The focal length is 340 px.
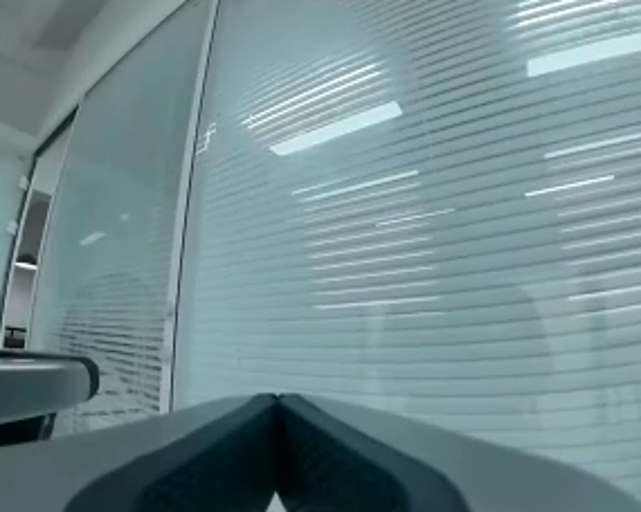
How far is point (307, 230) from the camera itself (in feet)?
1.88

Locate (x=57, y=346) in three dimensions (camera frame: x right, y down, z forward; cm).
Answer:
(-89.1, 33.1, 94.8)

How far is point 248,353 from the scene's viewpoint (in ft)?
1.91

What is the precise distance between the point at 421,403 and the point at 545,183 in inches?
12.87

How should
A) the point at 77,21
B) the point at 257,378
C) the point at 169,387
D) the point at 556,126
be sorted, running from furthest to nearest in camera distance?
the point at 77,21 → the point at 169,387 → the point at 257,378 → the point at 556,126

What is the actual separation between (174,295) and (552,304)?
67.1 cm

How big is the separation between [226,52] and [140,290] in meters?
0.67

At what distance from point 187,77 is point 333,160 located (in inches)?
23.71

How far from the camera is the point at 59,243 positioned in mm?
1087

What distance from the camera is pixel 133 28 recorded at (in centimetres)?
118.2

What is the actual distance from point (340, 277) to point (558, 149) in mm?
356

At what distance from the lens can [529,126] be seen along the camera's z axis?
42.4 cm

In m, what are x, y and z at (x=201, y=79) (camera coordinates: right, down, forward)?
(-0.312, -0.477, 0.807)

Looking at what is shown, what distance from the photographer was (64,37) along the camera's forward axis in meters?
1.81

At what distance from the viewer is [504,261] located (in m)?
0.42

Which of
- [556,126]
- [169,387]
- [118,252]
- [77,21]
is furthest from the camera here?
[77,21]

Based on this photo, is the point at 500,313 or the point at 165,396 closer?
the point at 500,313

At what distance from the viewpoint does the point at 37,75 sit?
5.836 ft

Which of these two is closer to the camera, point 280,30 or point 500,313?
point 500,313

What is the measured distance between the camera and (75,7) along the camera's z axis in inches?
63.60

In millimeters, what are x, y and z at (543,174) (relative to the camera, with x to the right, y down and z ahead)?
(294, -103, 408)

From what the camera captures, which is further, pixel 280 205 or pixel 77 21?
pixel 77 21

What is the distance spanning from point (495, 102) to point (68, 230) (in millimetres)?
1355
